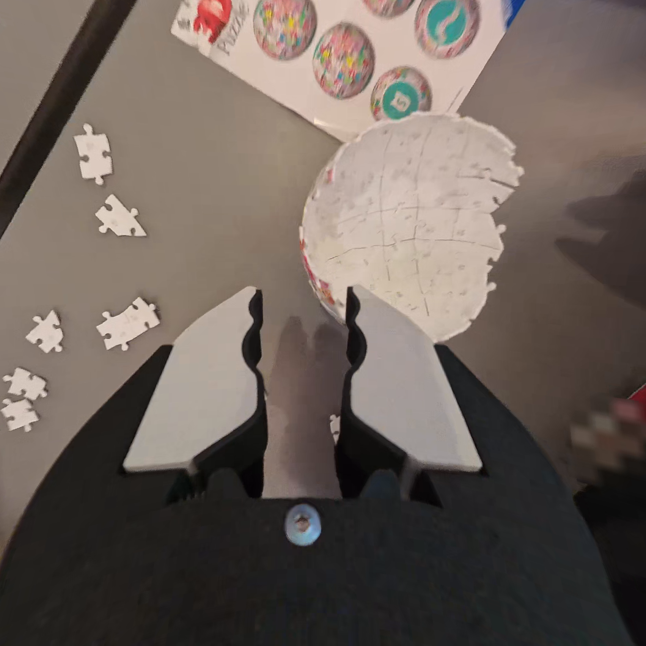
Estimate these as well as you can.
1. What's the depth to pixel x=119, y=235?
24.7 centimeters
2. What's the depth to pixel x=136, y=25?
20.7 centimeters
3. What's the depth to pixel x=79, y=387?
28.6 centimeters
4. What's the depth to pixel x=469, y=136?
16.7 centimeters
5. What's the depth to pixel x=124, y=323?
26.6 centimeters
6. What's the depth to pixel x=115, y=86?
21.7 centimeters
